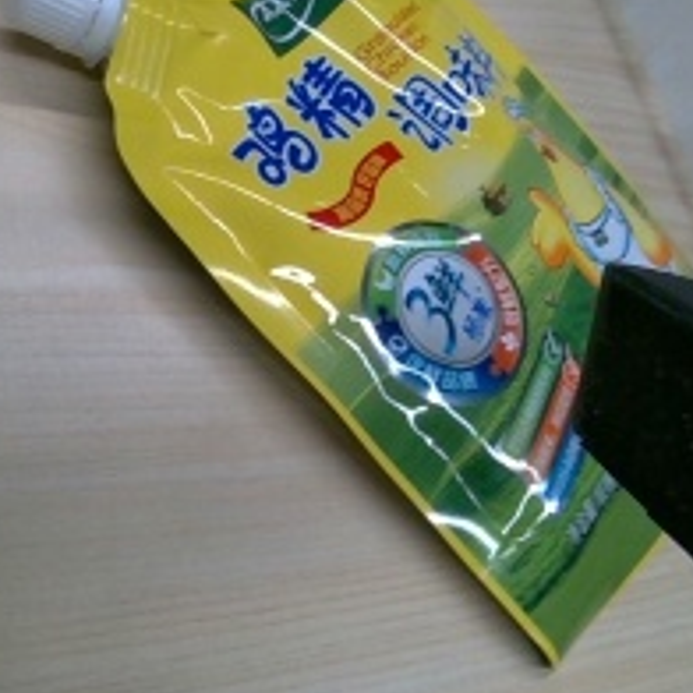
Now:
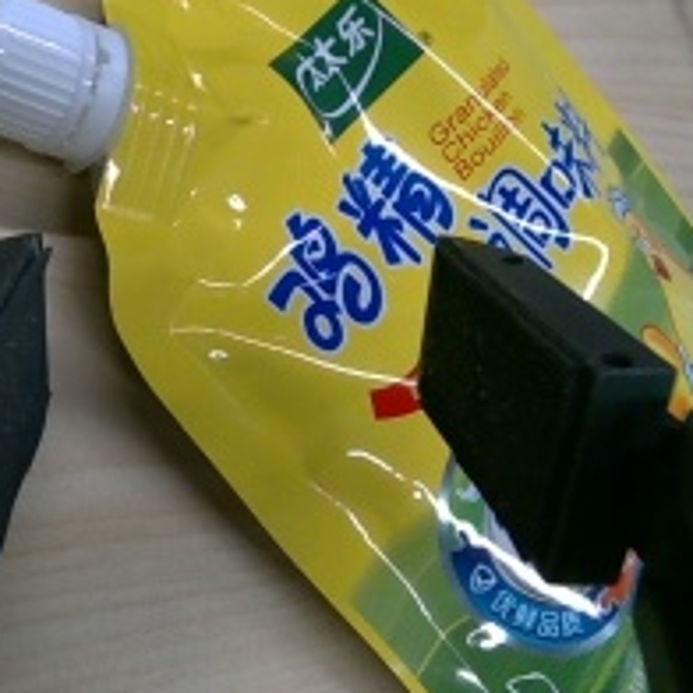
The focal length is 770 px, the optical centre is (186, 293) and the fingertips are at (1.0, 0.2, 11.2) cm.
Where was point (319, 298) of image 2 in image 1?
[270, 156]
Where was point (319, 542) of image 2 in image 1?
[273, 309]
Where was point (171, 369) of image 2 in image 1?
[163, 191]
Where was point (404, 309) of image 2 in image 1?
[333, 166]
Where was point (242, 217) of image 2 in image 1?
[211, 98]
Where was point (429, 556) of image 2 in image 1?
[358, 328]
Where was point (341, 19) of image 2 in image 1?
out of view
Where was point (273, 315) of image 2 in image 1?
[234, 164]
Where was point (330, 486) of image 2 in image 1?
[280, 269]
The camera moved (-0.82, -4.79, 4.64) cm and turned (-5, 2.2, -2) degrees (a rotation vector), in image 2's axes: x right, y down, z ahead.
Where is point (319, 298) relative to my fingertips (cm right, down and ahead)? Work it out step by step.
Same point in image 1: (270, 156)
Lens distortion: small
With the camera's turn undone = (270, 156) rotated by (5, -2.2, 2) degrees = (248, 89)
Shift in y = 89 - 298 = -209 px
Pixels from centre = 89 - 293 = -204 px
Depth = (focal length * move down - pixels from centre * move ahead) / shift = (770 * (-4.79) - (-204) * 4.64) / (-209) = (-3688.3 - (-946.56)) / (-209) = -2741.74 / (-209) = 13.1 cm
Right of the camera = (x - centre x) * depth / focal length = (319 - 186) * 13.1 / 770 = 2.3 cm
Down from the camera = (y - centre y) * depth / focal length = (298 - 293) * 13.1 / 770 = 0.1 cm
Offset = (right, down, depth) - fingertips = (2.3, 0.1, 13.1) - (1.0, 0.2, 11.2) = (1.3, -0.1, 1.9) cm
Between the fingers? no
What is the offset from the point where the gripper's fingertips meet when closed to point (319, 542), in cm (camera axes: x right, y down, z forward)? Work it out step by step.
Same point in image 1: (273, 309)
Lens distortion: small
With the camera's turn undone = (273, 309) rotated by (5, -2.2, 2) degrees = (244, 244)
Shift in y = 244 - 542 = -298 px
Pixels from centre = 244 - 293 = -49 px
Depth = (focal length * move down - pixels from centre * move ahead) / shift = (770 * (-4.79) - (-49) * 4.64) / (-298) = (-3688.3 - (-227.36)) / (-298) = -3460.94 / (-298) = 11.6 cm
Right of the camera = (x - centre x) * depth / focal length = (319 - 186) * 11.6 / 770 = 2.0 cm
Down from the camera = (y - centre y) * depth / focal length = (542 - 293) * 11.6 / 770 = 3.8 cm
Offset = (right, down, depth) - fingertips = (2.0, 3.8, 11.6) - (1.0, 0.2, 11.2) = (1.0, 3.6, 0.4) cm
Between the fingers? no
